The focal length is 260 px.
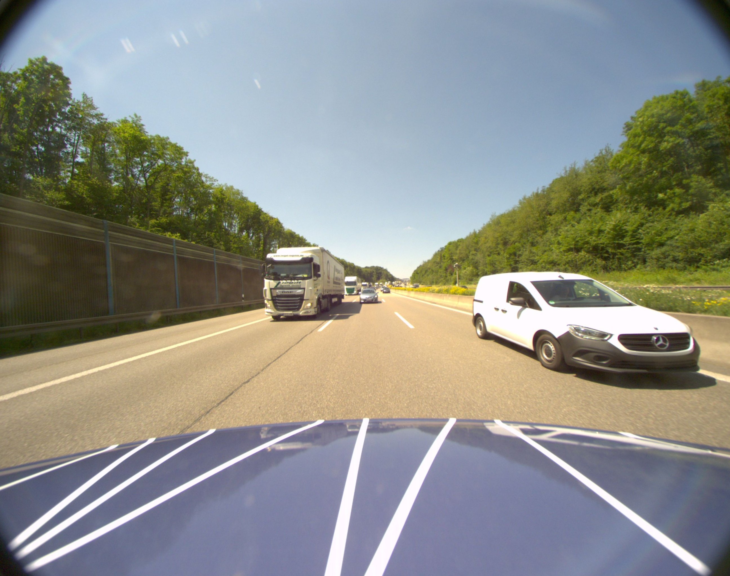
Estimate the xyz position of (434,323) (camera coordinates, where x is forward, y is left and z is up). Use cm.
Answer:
(1114, -295, -143)

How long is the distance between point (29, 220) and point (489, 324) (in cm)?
1551

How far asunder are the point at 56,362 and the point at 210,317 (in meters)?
10.1

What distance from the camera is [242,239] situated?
7054 cm

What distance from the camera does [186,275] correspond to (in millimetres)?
16396

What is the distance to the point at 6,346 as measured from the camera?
7.55 m

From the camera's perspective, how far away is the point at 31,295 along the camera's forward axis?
8.84m

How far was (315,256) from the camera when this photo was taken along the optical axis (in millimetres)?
14003

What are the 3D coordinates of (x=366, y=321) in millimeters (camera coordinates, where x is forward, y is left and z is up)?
(12325, 2, -1485)

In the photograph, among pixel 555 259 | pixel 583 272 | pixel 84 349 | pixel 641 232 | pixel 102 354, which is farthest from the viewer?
pixel 555 259

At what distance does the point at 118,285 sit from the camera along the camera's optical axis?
11959 mm

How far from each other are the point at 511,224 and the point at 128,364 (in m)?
83.9

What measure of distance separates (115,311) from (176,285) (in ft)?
13.3

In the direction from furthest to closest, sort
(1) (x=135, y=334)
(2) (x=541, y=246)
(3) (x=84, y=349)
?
1. (2) (x=541, y=246)
2. (1) (x=135, y=334)
3. (3) (x=84, y=349)

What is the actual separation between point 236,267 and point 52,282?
13341 millimetres

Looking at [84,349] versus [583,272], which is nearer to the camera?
[84,349]

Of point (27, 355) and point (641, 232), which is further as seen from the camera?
point (641, 232)

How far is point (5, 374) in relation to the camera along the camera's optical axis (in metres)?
5.64

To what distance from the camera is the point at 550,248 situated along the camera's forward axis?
47.8m

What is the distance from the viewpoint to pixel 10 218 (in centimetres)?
850

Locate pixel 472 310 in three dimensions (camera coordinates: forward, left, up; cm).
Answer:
(757, -314, -59)

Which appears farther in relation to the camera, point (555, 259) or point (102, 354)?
point (555, 259)

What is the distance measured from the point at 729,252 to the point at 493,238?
1999 inches
